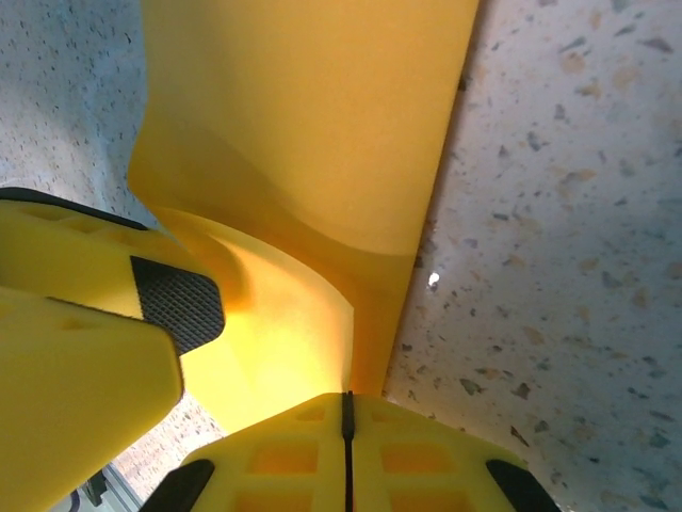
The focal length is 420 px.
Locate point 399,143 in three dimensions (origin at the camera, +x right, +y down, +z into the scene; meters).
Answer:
(0.010, -0.020, 0.073)

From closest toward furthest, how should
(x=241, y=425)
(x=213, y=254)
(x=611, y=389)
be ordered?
(x=611, y=389) → (x=213, y=254) → (x=241, y=425)

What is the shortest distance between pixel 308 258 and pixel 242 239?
2.0 centimetres

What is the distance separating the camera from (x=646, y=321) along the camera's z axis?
58 mm

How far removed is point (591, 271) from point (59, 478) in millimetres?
83

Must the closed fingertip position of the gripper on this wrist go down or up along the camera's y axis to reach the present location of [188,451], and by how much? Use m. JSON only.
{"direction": "down", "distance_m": 0.055}

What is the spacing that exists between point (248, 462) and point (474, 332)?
0.04 meters

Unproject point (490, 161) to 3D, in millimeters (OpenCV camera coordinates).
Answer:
(23, -15, 65)

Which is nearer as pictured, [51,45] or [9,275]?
[9,275]

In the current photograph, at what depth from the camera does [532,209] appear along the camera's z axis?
6.3cm

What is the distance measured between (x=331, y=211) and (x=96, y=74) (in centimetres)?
10.7

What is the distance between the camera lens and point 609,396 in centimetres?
6.5

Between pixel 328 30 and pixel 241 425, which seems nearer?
pixel 328 30

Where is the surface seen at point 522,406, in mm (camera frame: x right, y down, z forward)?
(33, 27, 75)

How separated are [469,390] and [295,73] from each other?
7.1 centimetres

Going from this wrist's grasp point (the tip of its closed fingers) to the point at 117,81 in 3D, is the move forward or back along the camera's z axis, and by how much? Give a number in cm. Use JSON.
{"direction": "forward", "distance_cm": 3.6}

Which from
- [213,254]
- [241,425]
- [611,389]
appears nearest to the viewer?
[611,389]

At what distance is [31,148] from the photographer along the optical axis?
200 mm

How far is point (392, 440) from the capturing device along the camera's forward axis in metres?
0.07

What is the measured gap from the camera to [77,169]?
0.563ft

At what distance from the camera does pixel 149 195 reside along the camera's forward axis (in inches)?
5.11

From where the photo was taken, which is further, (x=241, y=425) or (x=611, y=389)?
(x=241, y=425)

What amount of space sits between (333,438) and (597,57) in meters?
0.07

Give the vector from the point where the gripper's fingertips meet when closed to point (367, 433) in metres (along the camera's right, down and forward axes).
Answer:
(0.003, -0.005, -0.023)

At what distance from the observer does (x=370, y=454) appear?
0.06 m

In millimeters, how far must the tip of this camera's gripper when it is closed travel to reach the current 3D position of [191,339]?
43

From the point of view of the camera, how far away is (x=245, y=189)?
10.2 centimetres
